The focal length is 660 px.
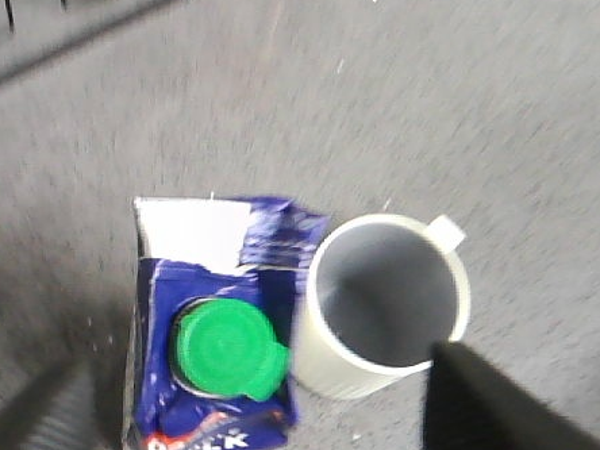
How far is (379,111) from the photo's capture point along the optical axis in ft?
1.647

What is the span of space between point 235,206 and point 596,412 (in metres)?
0.319

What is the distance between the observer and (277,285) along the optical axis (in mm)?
228

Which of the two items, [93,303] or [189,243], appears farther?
[93,303]

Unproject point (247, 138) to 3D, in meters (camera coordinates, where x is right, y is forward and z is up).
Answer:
(-0.038, 0.477, 0.063)

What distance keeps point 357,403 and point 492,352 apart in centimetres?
9.8

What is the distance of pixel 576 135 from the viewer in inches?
20.53

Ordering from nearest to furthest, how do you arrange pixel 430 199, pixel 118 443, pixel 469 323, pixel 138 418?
pixel 138 418 → pixel 118 443 → pixel 469 323 → pixel 430 199

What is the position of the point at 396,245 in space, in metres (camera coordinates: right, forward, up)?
(0.054, 0.371, -0.011)

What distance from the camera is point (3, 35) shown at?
0.468 m

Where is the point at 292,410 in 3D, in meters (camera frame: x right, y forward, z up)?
(-0.003, 0.229, -0.064)

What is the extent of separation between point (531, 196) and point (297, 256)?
314mm

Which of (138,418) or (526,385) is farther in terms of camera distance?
(526,385)

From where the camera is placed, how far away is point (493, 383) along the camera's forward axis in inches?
3.82

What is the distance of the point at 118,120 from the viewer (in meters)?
0.467

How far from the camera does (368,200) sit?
471mm

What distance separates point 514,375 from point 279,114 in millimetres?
241

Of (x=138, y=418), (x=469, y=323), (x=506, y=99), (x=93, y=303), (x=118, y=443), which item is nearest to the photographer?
(x=138, y=418)

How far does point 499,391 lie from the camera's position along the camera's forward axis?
0.310ft

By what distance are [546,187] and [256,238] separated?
0.332 m

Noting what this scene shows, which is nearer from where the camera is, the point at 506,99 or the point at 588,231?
the point at 588,231

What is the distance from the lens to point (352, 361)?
1.068 feet

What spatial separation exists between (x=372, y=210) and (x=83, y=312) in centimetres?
20.5
